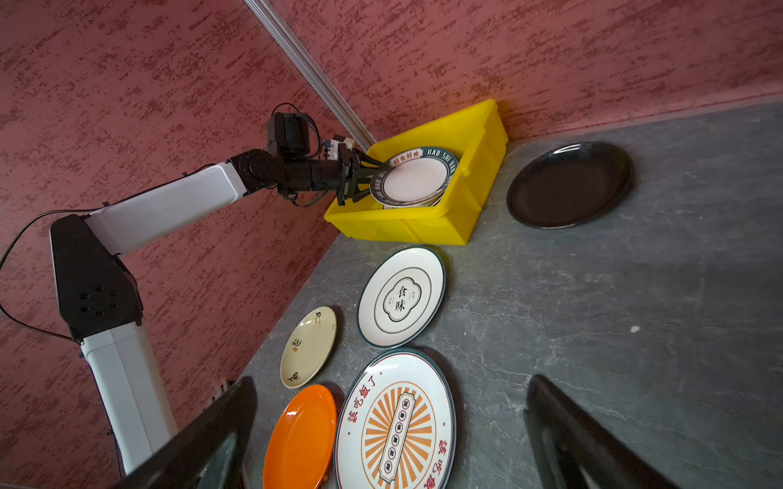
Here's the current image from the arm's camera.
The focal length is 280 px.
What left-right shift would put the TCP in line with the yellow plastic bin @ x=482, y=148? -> 162mm right
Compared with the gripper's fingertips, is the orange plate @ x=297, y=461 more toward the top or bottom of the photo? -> bottom
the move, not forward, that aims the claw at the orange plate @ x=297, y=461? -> 128mm left; 370mm down
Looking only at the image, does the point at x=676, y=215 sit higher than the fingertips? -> yes
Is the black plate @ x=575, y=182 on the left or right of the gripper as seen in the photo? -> right
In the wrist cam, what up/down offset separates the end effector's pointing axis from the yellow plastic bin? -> 7mm up
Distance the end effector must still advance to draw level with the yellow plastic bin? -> around 400mm
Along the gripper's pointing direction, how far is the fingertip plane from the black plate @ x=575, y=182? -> around 311mm
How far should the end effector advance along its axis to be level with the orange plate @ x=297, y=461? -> around 162mm
